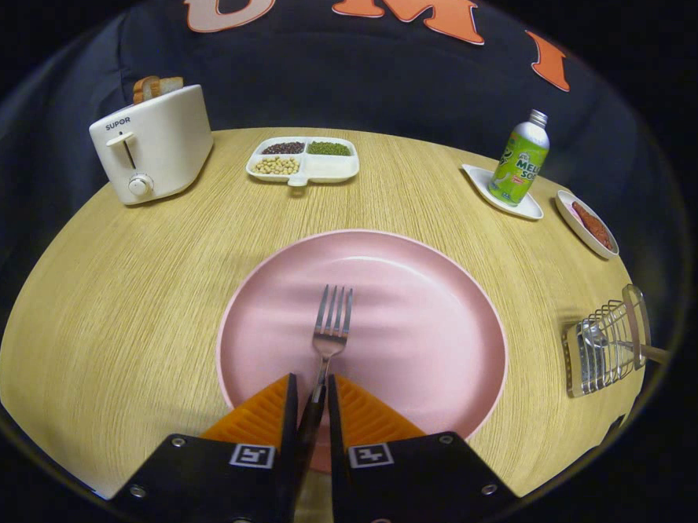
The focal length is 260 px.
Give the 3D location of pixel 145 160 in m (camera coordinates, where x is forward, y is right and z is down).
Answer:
(0.207, -0.228, -0.143)

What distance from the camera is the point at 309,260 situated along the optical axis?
20.6cm

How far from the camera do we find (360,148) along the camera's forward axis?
427 millimetres

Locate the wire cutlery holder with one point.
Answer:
[606,346]

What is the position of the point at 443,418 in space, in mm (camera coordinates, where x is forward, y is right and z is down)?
(137, 71, 121)

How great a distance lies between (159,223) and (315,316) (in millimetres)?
226

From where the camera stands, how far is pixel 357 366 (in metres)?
0.162

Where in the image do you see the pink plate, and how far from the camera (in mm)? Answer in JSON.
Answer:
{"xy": [433, 328], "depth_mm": 189}

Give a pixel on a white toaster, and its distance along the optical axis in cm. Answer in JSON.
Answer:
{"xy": [153, 142], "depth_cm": 19.6}

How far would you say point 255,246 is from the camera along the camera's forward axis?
0.760 feet

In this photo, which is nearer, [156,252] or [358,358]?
[358,358]

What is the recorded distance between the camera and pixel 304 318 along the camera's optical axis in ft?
0.589

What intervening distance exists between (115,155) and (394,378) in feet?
1.253

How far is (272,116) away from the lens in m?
0.554

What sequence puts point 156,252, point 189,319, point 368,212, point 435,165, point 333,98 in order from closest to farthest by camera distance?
point 189,319
point 156,252
point 368,212
point 435,165
point 333,98

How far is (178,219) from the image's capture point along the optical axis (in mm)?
248

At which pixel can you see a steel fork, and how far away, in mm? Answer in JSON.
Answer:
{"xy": [331, 328], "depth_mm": 176}

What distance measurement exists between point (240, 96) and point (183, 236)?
1.807ft

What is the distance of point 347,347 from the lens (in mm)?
171

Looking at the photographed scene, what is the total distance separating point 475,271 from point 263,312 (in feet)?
0.688

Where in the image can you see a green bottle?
[519, 160]

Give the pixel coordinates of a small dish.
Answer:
[586, 224]

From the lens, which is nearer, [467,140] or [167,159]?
[167,159]
